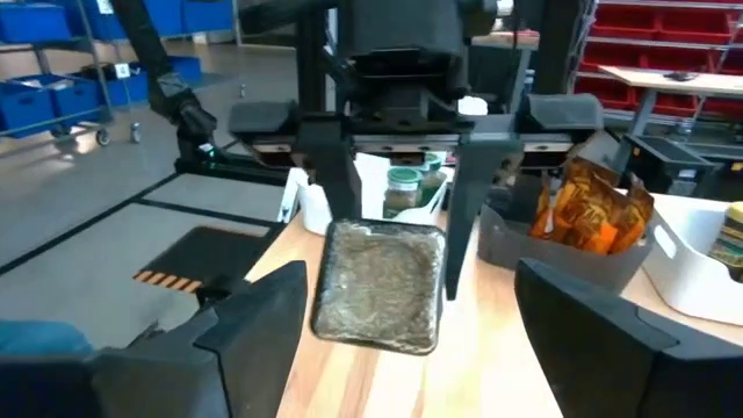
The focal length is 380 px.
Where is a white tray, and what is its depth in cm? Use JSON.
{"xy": [698, 288], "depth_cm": 41.0}
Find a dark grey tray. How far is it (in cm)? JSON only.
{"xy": [506, 245], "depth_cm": 47.7}
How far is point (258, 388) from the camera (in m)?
0.073
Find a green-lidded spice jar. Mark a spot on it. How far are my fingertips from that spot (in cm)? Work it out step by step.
Where the fingertips would meet: pixel (410, 275), depth ~ 10.9 cm
Green-lidded spice jar: pixel (403, 178), depth ~ 47.7 cm
Forward = object depth - fingertip depth = 47.7 - 10.9 = 36.8 cm
Right of the fingertips ~ 2.7 cm
Down from the fingertips ~ -6.0 cm
Distance = sqrt(forward**2 + right**2 + down**2) = sqrt(36.8**2 + 2.7**2 + (-6.0)**2) = 37.4 cm
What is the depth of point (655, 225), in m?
0.477
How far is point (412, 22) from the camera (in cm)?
14.3
